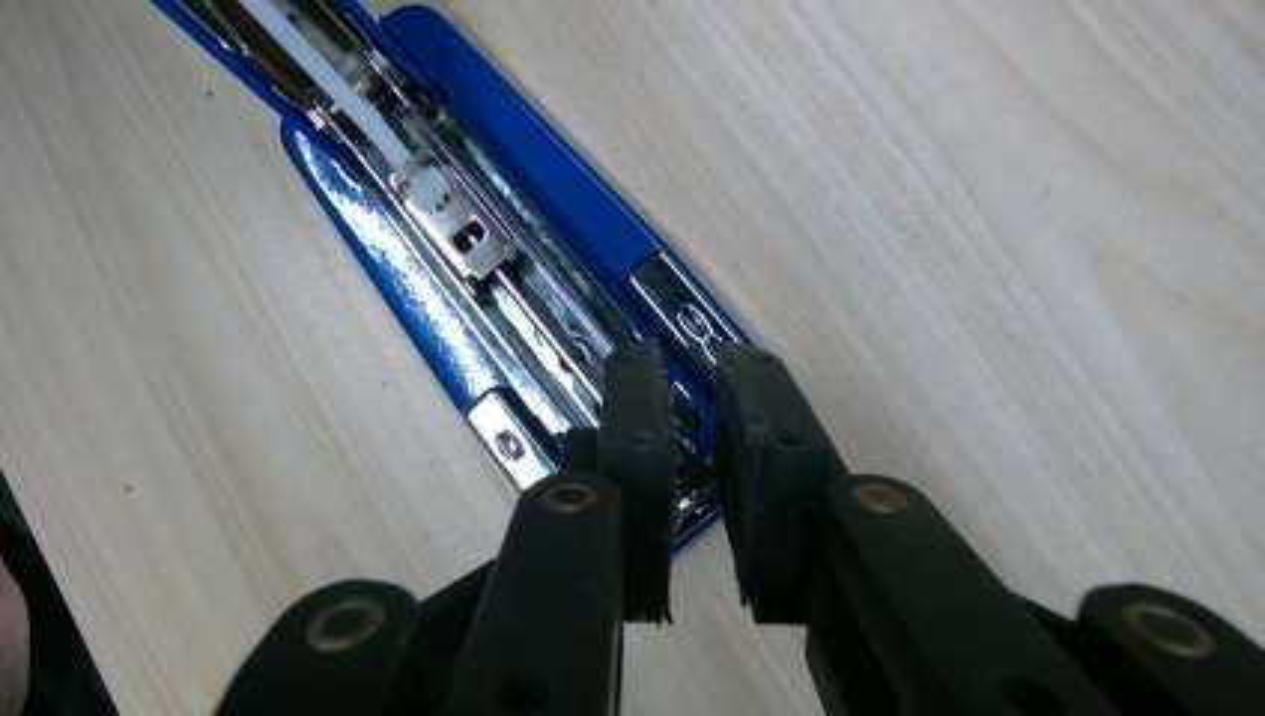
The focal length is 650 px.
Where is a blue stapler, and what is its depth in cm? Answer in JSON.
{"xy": [523, 275], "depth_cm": 13.7}
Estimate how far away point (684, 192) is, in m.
0.147
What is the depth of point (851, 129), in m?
0.144
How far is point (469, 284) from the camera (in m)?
0.138
